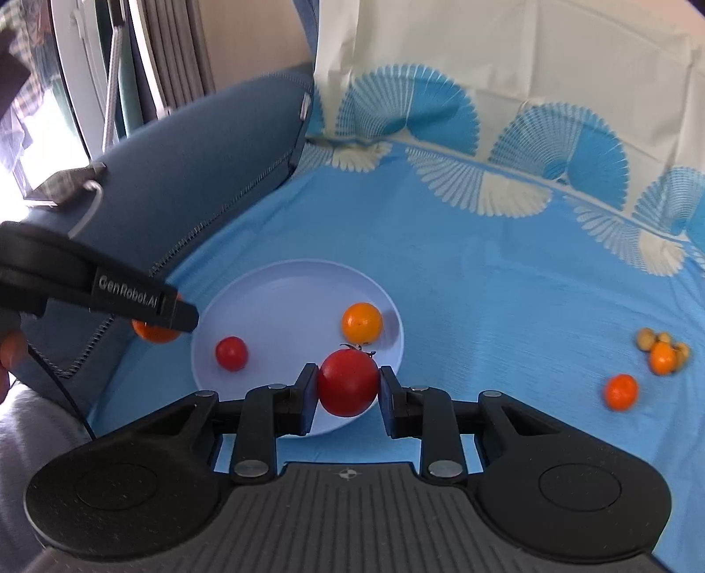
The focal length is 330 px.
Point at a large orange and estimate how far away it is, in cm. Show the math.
Location: (361, 323)
Edge pixels: (341, 323), (382, 323)
Apparent size = 382 - 341 = 41 px
Physical size ≈ 3.7 cm
Distance from the camera = focal length · physical size / apparent size = 330 · 3.7 / 41 = 29.8 cm
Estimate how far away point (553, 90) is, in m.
0.382
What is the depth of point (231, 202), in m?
0.437
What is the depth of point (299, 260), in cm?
35.2
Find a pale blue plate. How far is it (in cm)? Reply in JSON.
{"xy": [287, 307], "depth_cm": 33.4}
